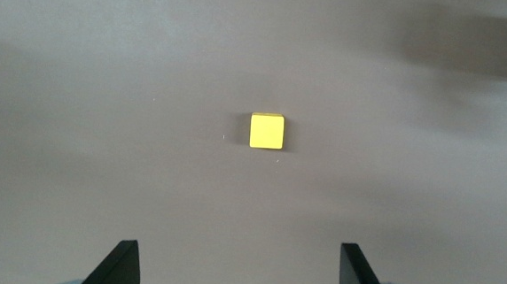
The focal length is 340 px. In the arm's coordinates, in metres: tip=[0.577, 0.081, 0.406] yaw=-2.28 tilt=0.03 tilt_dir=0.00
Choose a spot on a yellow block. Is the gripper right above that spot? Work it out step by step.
Yellow block: pixel (268, 126)
Going straight down, the gripper lands at: (261, 145)
Error right in the image ~ 0.010 m
Error up in the image ~ 0.028 m
Image right, in the arm's axes = (cos(yaw), sin(yaw)) = (cos(-2.28), sin(-2.28)) = (-0.651, -0.759)
Image up, in the arm's axes = (-sin(yaw), cos(yaw)) = (0.759, -0.651)
Move = error right * image right + error up * image up = 0.010 * (-0.651, -0.759) + 0.028 * (0.759, -0.651) = (0.015, -0.026) m
Target = tip + move = (0.577, 0.081) + (0.015, -0.026) = (0.592, 0.055) m
Length of the move = sqrt(0.015**2 + (-0.026)**2) = 0.030 m
Lined up (within 0.02 m)? 0.030 >= 0.02, so no
